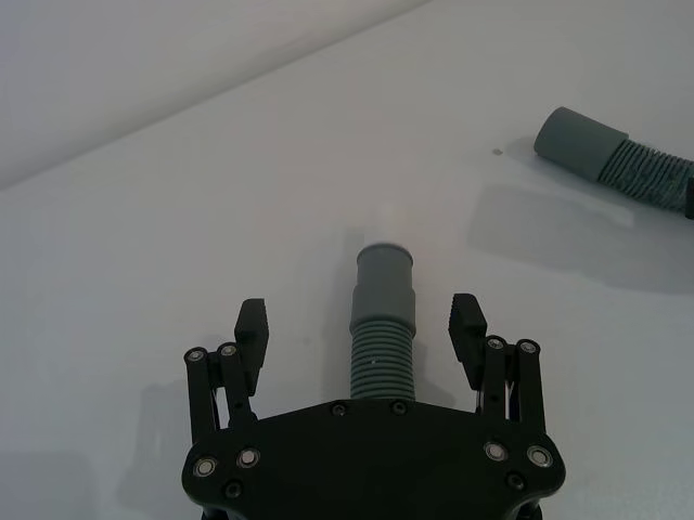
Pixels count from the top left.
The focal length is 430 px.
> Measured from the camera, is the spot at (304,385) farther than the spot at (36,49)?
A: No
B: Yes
A
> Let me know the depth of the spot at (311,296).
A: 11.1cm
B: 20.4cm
B
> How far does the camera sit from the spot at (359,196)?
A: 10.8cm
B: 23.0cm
B
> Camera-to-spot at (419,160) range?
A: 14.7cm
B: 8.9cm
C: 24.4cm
C
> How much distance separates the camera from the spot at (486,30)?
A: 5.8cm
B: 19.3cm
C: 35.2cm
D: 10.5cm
C
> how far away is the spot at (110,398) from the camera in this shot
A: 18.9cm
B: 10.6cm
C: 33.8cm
A
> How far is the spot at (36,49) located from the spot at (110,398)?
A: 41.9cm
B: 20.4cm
B
